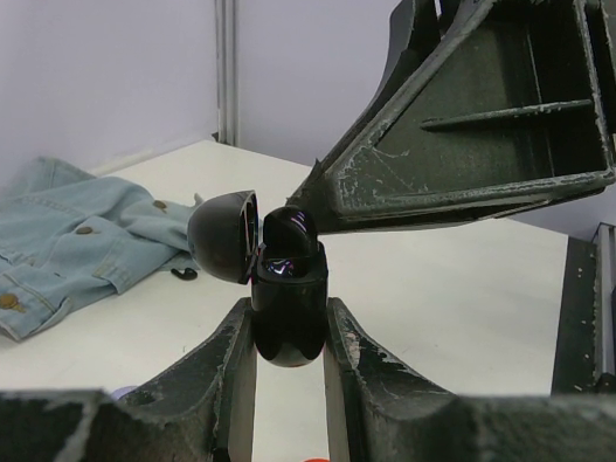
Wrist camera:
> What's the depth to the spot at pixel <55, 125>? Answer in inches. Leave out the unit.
26.1
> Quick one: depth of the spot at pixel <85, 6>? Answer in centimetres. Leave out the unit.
65.1
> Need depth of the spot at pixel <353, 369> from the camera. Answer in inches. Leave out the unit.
3.5
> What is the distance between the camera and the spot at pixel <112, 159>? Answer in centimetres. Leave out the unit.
77.2
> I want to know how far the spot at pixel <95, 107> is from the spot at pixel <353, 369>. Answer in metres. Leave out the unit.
0.746
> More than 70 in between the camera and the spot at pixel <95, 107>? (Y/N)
N.
